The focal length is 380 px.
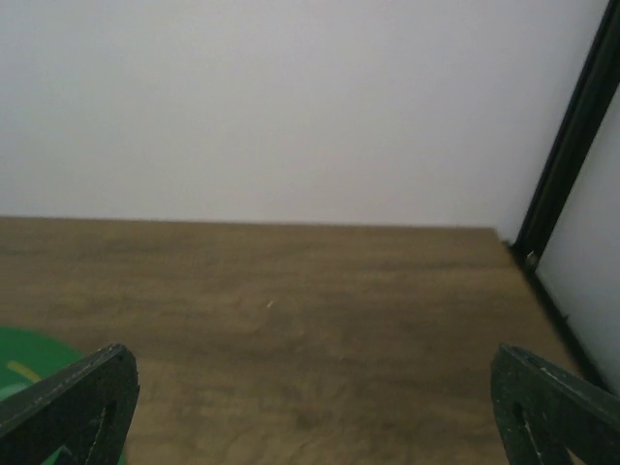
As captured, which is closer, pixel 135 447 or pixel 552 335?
pixel 135 447

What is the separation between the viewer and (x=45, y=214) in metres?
0.592

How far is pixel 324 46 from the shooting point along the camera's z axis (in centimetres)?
42.0

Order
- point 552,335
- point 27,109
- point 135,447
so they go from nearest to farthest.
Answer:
point 135,447
point 552,335
point 27,109

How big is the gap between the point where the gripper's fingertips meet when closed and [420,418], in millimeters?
270

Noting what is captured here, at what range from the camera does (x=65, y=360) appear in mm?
367

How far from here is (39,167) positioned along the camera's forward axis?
54.2 centimetres

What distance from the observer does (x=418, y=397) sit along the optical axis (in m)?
0.333

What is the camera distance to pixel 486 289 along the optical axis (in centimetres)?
44.4

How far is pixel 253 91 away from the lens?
45.6cm

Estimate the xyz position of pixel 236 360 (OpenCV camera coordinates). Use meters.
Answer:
(-0.070, 0.125, 0.368)

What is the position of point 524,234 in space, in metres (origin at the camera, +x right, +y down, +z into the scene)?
(0.304, 0.004, 0.527)

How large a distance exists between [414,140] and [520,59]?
14.1 centimetres

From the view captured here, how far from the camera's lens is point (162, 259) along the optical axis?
0.501 metres

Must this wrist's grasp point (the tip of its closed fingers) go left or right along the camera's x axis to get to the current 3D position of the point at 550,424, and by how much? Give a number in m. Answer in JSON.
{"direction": "right", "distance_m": 0.045}

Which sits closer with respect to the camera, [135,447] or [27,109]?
[135,447]

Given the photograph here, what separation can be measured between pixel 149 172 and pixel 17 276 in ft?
0.688

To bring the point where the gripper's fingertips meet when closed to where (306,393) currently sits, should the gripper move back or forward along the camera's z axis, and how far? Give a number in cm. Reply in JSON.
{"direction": "forward", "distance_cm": 24.4}

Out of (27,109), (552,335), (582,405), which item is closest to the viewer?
(582,405)

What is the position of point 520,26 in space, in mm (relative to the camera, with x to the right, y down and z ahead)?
(223, -216, 393)

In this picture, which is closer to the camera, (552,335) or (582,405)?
(582,405)

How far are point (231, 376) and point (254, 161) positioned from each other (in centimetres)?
27.9

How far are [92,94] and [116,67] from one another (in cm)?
5.4

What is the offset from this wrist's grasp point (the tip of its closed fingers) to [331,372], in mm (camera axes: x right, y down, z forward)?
(21, 98, 261)

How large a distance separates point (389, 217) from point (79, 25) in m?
0.451

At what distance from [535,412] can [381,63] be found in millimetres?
418

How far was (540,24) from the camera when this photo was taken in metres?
0.391
